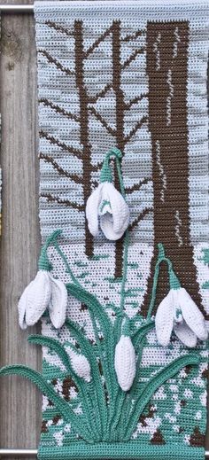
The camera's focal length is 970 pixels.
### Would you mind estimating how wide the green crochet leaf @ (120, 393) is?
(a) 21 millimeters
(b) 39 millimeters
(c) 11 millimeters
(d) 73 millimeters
a

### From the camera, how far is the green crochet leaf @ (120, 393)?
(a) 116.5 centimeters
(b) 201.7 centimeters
a

